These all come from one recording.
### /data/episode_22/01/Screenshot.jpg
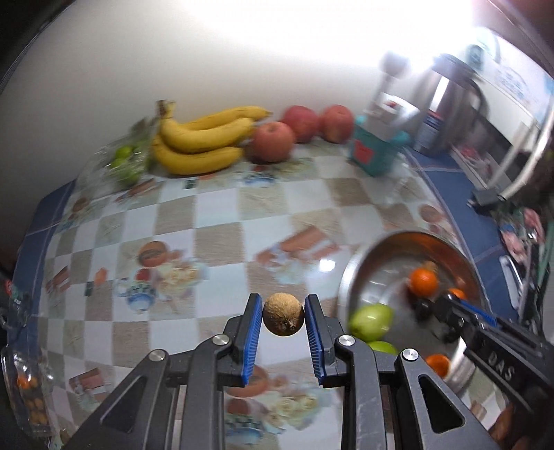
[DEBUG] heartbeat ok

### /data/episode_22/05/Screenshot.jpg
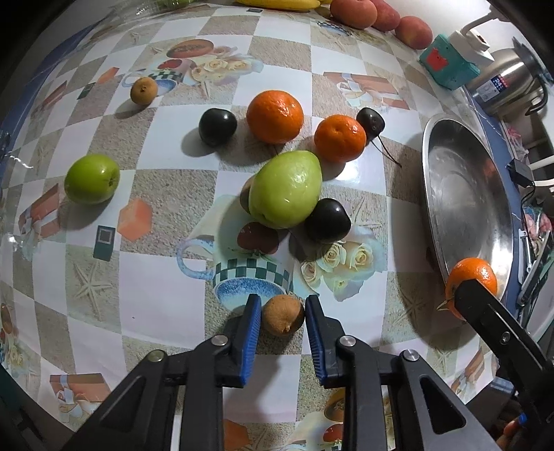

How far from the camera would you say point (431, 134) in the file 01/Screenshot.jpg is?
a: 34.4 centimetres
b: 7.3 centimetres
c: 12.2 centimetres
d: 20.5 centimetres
a
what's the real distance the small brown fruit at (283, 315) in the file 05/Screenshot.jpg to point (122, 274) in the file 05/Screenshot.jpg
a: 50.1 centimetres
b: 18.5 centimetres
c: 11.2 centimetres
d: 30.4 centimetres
c
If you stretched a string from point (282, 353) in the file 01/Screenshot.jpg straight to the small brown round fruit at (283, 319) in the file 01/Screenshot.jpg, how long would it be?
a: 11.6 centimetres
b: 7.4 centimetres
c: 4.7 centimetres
a
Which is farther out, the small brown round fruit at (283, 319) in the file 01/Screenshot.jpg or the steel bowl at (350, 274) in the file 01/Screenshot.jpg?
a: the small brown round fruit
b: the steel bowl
b
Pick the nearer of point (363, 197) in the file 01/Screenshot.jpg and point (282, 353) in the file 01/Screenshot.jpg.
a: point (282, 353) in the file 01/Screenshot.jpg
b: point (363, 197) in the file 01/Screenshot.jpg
a
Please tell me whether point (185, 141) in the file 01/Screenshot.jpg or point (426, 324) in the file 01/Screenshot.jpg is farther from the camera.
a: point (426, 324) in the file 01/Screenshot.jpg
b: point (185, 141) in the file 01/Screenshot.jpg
b
